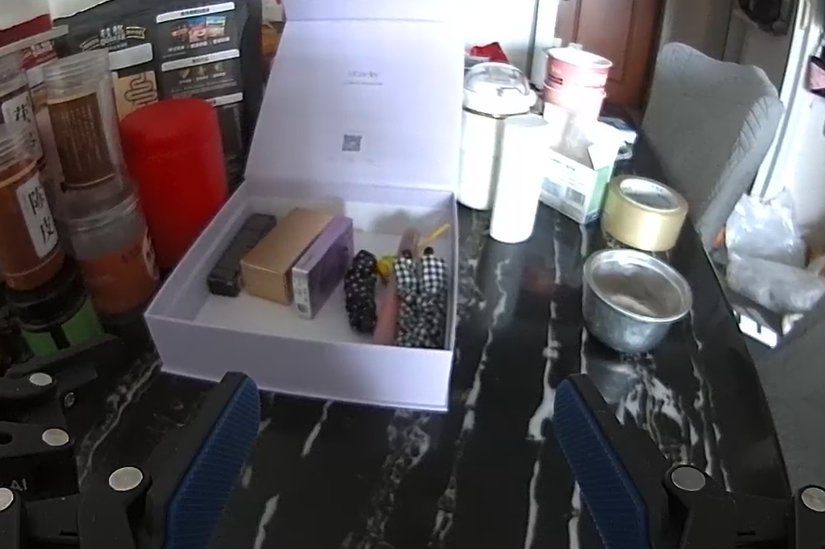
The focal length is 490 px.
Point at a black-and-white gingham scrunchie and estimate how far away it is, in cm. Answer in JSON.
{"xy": [419, 276], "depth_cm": 38.1}
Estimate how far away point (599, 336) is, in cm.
37.6
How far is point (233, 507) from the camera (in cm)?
25.4
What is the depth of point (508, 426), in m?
0.317
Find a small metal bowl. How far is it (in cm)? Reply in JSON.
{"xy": [634, 294], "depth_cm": 41.9}
